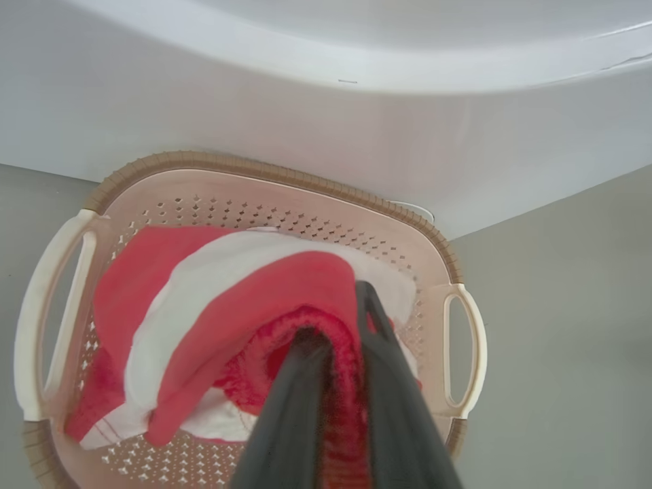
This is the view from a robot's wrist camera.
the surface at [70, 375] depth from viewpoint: 20.7 cm
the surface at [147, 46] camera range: 17.6 cm
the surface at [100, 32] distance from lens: 16.9 cm
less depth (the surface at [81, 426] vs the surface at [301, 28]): the surface at [301, 28]
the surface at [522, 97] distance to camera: 18.9 cm
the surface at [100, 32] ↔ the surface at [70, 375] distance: 19.8 cm
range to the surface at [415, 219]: 30.3 cm
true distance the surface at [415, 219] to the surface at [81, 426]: 28.9 cm
